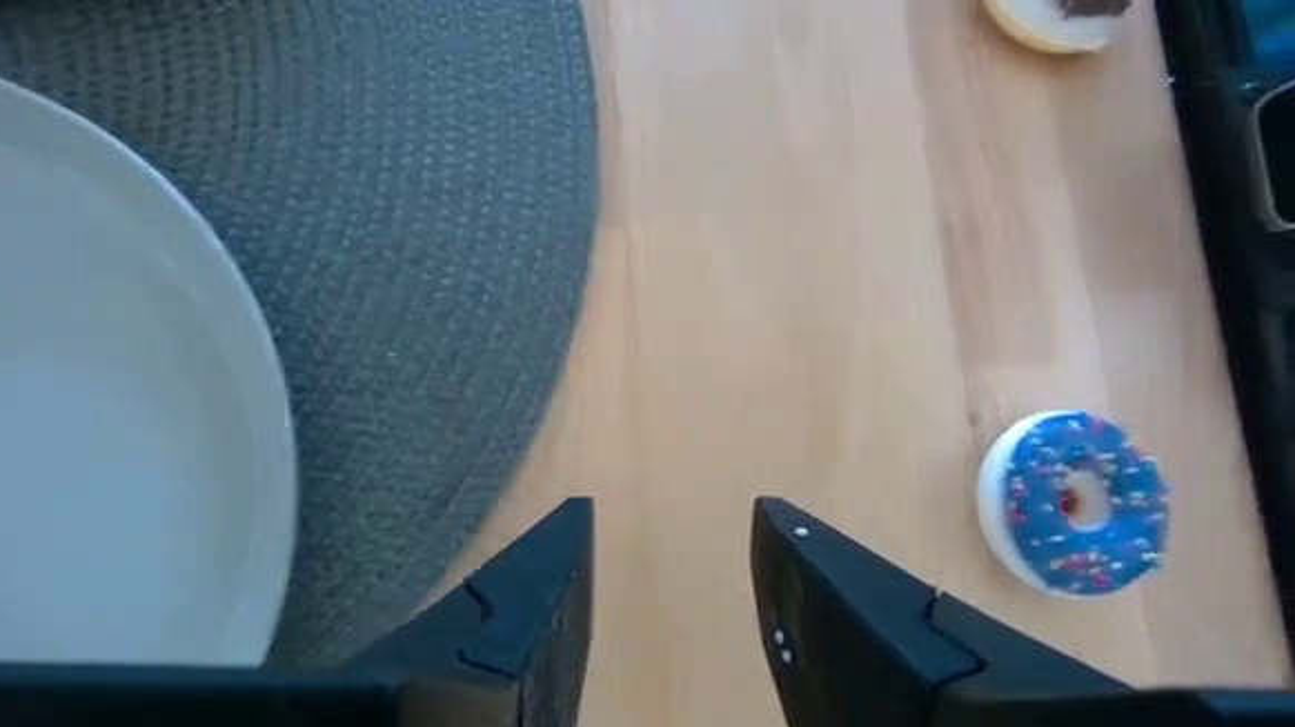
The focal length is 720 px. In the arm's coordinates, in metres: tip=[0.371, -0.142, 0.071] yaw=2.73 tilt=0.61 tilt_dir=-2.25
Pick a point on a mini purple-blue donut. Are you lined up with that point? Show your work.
Mini purple-blue donut: at (1073, 492)
Where the gripper would land if lowered straight down: (581, 551)
Gap right in the picture ~ 0.131 m
Gap up in the picture ~ 0.014 m
Picture right, in the arm's axes = (cos(yaw), sin(yaw)) = (cos(2.73), sin(2.73)) = (-0.916, 0.400)
Picture up, in the arm's axes = (-sin(yaw), cos(yaw)) = (-0.400, -0.916)
Move = gap right * picture right + gap up * picture up = 0.131 * (-0.916, 0.400) + 0.014 * (-0.400, -0.916) = (-0.126, 0.040) m
Goal = tip + move = (0.371, -0.142) + (-0.126, 0.040) = (0.245, -0.102) m
Distance to move = sqrt((-0.126)**2 + 0.040**2) = 0.132 m
Lined up (within 0.02 m)? 0.132 >= 0.02, so no
